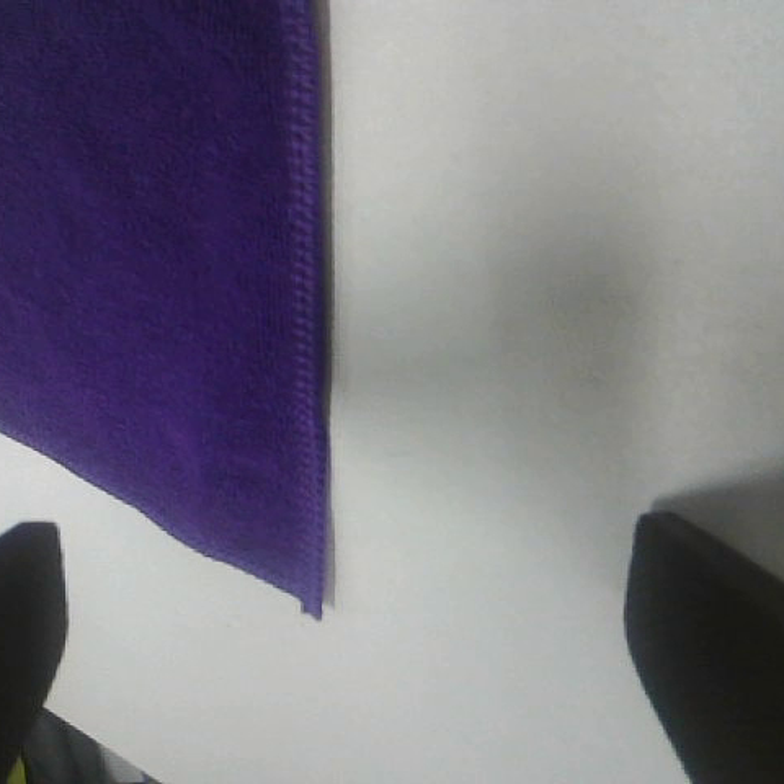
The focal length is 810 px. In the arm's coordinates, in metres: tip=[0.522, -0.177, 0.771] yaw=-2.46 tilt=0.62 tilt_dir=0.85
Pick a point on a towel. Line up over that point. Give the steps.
Towel: at (71, 187)
Going straight down, the gripper lands at: (433, 489)
Gap right in the image ≈ -0.080 m
Gap up in the image ≈ 0.041 m
Image right, in the arm's axes = (cos(yaw), sin(yaw)) = (cos(-2.46), sin(-2.46)) = (-0.777, -0.630)
Image up, in the arm's axes = (-sin(yaw), cos(yaw)) = (0.630, -0.777)
Move = gap right * image right + gap up * image up = -0.080 * (-0.777, -0.630) + 0.041 * (0.630, -0.777) = (0.088, 0.019) m
Goal = tip + move = (0.522, -0.177) + (0.088, 0.019) = (0.610, -0.158) m
Distance to move = sqrt(0.088^2 + 0.019^2) = 0.090 m
Already lined up (within 0.02 m)? 0.090 >= 0.02, so no
